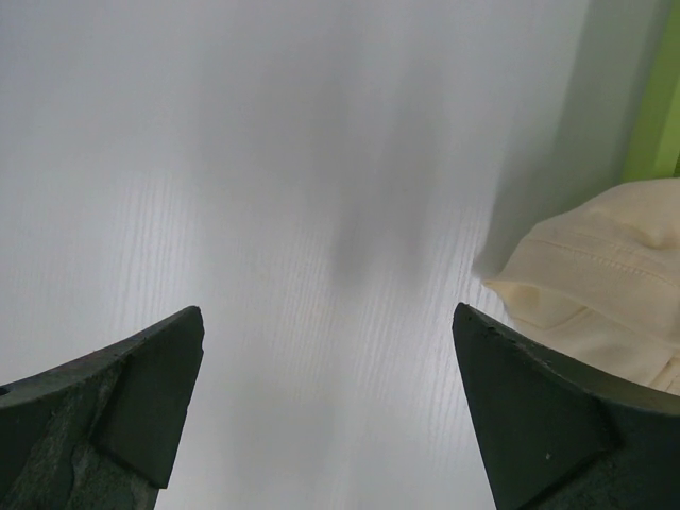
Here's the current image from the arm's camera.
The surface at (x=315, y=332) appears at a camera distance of 28.8 cm.
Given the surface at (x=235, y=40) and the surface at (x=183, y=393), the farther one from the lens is the surface at (x=235, y=40).
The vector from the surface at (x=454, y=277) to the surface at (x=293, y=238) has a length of 10.9 cm.
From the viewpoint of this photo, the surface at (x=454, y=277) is 27.1 cm away.
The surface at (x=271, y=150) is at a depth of 27.5 cm.
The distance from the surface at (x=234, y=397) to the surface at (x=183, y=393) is 18.8 cm.
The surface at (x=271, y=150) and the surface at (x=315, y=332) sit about 12.6 cm from each other.
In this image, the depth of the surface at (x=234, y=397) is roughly 30.2 cm.
